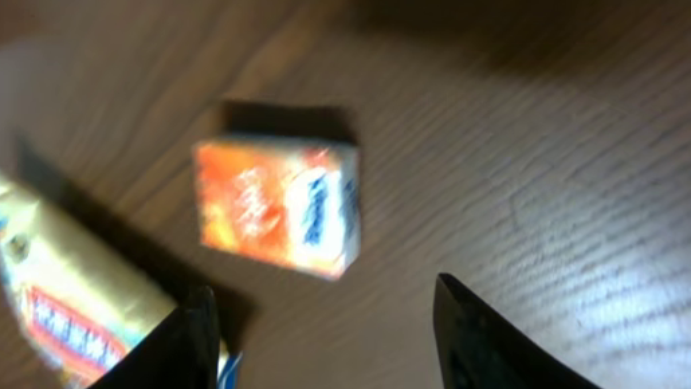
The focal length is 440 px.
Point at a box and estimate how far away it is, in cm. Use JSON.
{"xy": [278, 205], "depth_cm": 17.4}
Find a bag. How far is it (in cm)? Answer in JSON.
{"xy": [48, 283], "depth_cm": 25.7}
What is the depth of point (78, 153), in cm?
27.6
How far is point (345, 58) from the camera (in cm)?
17.5
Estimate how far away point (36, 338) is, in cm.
28.5
